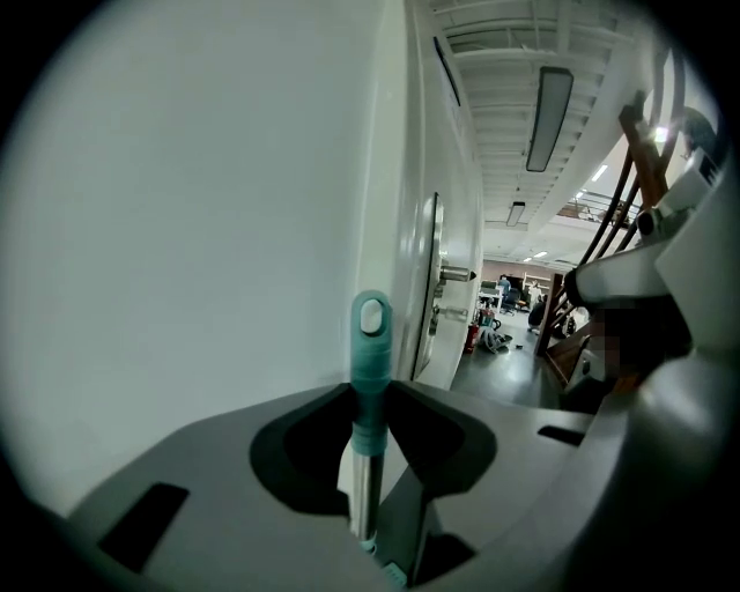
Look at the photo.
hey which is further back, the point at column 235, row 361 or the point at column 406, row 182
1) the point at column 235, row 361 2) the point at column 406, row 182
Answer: 2)
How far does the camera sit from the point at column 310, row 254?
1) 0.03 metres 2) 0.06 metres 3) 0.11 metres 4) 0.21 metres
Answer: 3)
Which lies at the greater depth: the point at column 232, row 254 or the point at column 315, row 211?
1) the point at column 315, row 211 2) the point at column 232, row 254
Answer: 1)
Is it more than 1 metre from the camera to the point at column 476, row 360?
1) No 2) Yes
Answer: 2)
